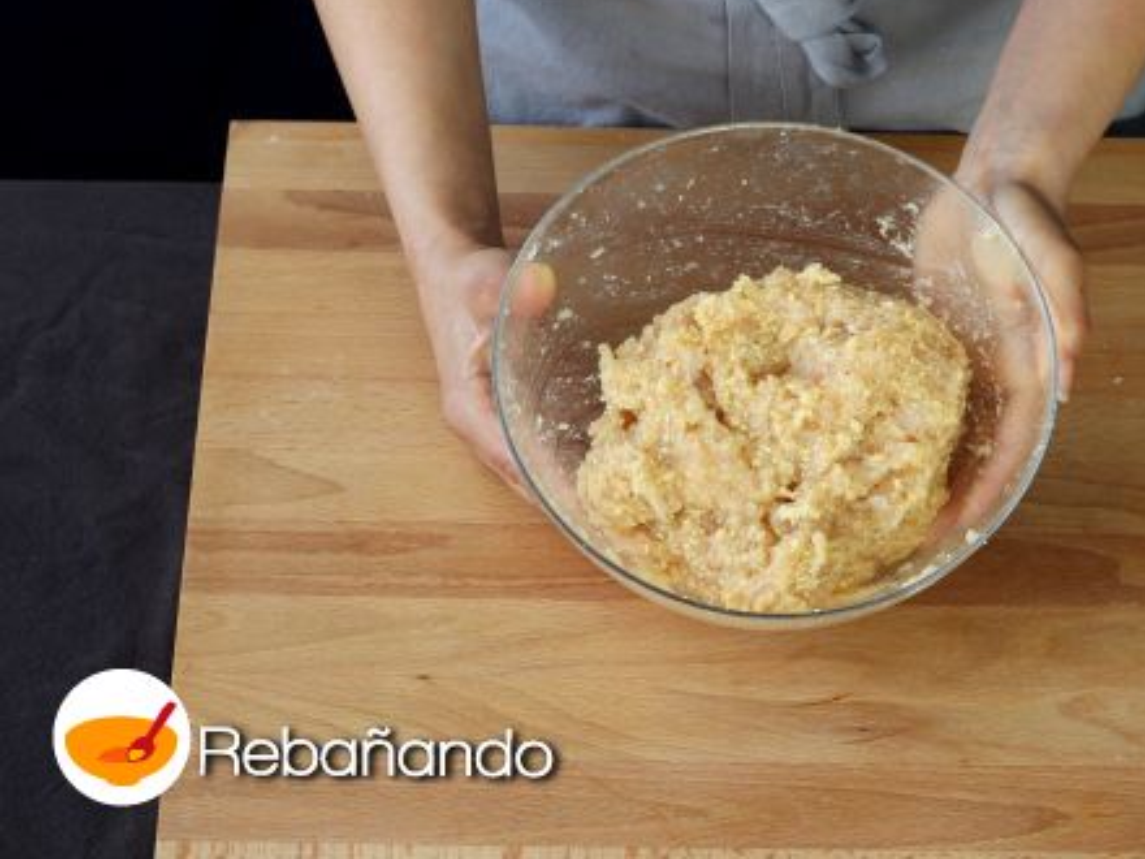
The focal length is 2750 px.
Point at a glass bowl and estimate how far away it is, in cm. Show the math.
Position in the image: (758, 232)
Endpoints: (508, 285), (1050, 342)
Size in the image = sqrt((1050 - 508)^2 + (342 - 285)^2) = 545 px
Real size: about 24.4 cm
Depth = focal length * real size / size in the image = 2750 * 24.4 / 545 = 123.1 cm
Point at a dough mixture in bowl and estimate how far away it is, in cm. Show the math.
Position in the image: (776, 438)
Endpoints: (589, 516), (969, 365)
Size in the image = sqrt((969 - 589)^2 + (516 - 365)^2) = 409 px
Real size: about 17.3 cm
Depth = focal length * real size / size in the image = 2750 * 17.3 / 409 = 116.3 cm
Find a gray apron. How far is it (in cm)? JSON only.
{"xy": [745, 19], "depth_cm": 137.0}
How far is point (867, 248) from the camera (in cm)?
126.6
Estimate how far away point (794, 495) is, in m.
1.151
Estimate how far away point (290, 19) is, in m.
1.818
